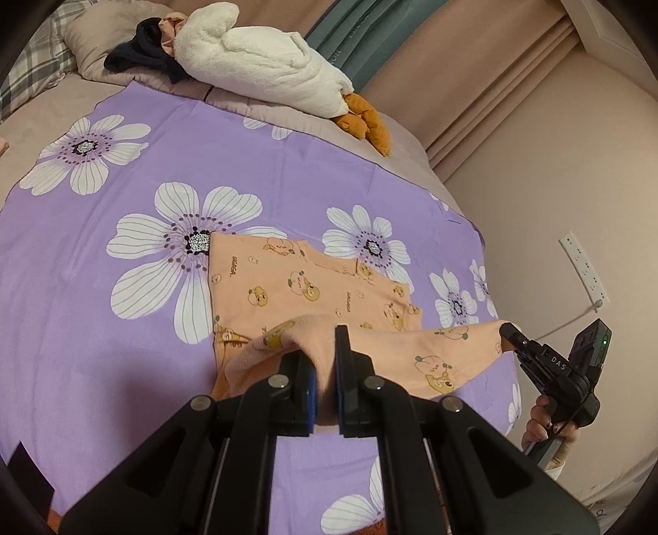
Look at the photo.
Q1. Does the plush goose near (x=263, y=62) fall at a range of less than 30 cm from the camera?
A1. No.

